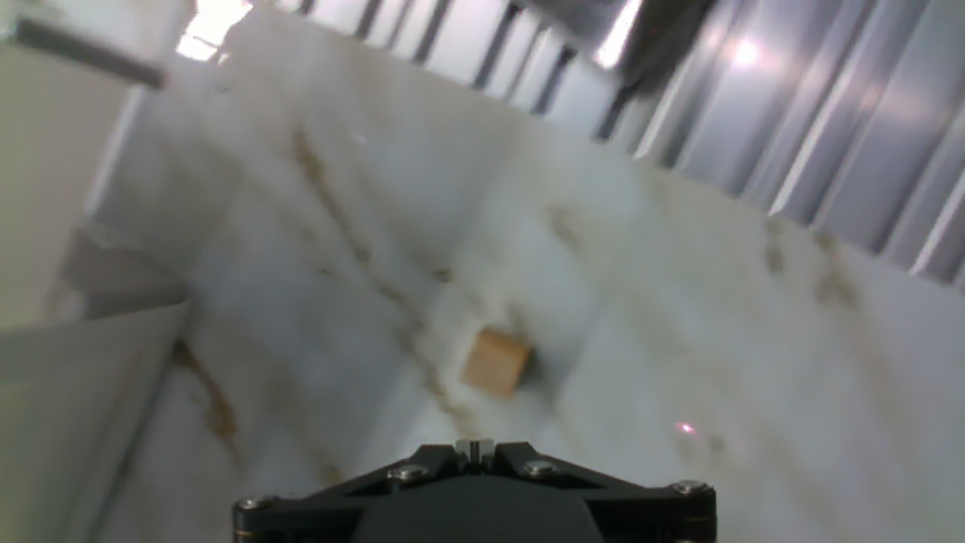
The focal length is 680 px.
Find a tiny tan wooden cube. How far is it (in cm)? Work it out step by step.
Pixel: (501, 355)
Endpoints: (485, 389), (507, 335)
Apparent span = √((507 - 485)² + (389 - 335)²) = 58 px
Real span ≈ 3.3 cm
Depth = focal length · real span / apparent span = 680 · 3.3 / 58 = 38.7 cm
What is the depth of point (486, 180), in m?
0.403
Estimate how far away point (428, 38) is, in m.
0.407
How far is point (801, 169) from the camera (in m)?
0.375
